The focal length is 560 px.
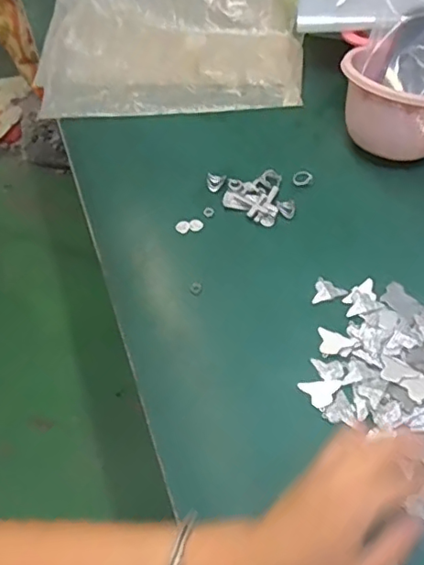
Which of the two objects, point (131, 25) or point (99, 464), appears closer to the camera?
point (131, 25)

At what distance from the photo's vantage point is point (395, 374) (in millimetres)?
480

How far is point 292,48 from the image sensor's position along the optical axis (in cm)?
76.0

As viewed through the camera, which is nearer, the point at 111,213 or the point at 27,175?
the point at 111,213

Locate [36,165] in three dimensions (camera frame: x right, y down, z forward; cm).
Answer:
(-52.0, -34.7, 165.6)

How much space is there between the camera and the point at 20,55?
1538 millimetres

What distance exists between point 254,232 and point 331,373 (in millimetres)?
182

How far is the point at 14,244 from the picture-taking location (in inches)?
59.47

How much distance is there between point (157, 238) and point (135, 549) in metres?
0.337

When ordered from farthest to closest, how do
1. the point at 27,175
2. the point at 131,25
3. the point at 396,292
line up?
1. the point at 27,175
2. the point at 131,25
3. the point at 396,292

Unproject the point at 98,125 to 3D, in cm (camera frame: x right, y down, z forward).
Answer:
(-14.3, -19.7, 70.2)

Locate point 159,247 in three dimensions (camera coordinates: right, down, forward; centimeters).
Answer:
(-5.6, -3.8, 60.4)

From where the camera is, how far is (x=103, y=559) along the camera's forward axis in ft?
1.103

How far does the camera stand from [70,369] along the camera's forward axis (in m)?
1.306

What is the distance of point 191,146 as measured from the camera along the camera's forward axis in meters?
0.668

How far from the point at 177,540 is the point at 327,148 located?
0.475 metres

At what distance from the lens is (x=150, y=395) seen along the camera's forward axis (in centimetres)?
59.5

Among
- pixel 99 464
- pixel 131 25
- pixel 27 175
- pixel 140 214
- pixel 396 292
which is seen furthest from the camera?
pixel 27 175

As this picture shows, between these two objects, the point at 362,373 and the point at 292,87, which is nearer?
the point at 362,373

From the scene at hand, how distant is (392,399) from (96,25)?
65.6cm

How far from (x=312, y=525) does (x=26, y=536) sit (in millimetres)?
172

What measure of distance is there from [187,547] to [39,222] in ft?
4.356

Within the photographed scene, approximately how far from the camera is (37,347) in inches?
52.79
